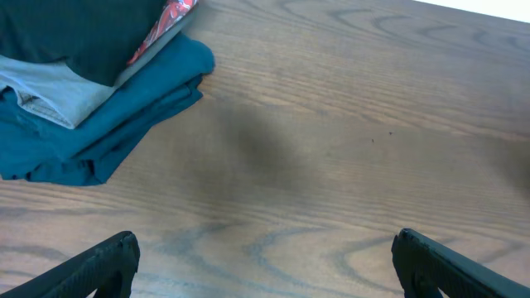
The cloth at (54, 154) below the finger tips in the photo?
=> no
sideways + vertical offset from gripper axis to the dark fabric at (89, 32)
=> left by 16.7 cm and up by 6.1 cm
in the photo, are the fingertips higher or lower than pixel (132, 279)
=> higher
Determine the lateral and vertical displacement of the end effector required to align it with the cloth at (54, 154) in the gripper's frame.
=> left by 25.1 cm and down by 7.2 cm
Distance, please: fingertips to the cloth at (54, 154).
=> roughly 33.4 cm
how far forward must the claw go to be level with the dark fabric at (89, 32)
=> roughly 20.2 cm
